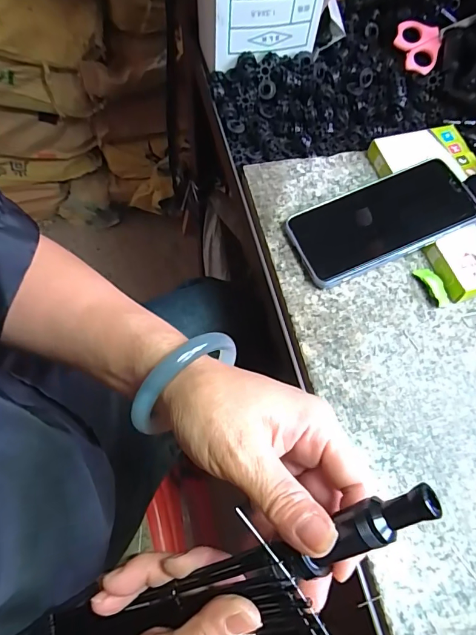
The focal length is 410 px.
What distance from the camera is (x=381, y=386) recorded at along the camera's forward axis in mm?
309

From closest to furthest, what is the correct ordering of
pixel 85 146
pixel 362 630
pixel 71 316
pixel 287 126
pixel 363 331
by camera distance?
1. pixel 71 316
2. pixel 363 331
3. pixel 287 126
4. pixel 362 630
5. pixel 85 146

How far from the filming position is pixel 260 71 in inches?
17.76

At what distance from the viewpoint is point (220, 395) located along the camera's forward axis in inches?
7.60

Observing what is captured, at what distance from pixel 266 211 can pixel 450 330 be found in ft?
0.626

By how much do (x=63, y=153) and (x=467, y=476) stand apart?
1.242 meters

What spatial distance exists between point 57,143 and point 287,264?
1.048 metres

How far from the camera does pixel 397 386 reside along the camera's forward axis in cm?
31.0

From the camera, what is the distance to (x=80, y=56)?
2.940ft

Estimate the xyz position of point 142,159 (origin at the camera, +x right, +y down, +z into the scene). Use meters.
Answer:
(-0.273, -0.455, 1.213)

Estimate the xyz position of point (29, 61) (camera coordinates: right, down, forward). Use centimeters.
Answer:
(-43.5, -53.7, 90.3)

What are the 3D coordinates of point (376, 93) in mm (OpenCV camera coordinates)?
(157, -252, 462)

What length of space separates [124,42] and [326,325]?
35.81 inches

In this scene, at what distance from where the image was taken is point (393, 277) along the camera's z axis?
35.3 centimetres

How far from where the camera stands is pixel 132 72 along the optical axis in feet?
3.044

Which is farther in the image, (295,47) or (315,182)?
(295,47)

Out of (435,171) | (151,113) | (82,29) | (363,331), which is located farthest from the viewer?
(151,113)

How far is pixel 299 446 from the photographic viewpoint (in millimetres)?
195

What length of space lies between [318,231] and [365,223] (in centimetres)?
4.1

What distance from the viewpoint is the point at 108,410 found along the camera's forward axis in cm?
44.5

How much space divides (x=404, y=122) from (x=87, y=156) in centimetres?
100.6

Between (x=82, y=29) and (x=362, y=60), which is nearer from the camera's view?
(x=362, y=60)
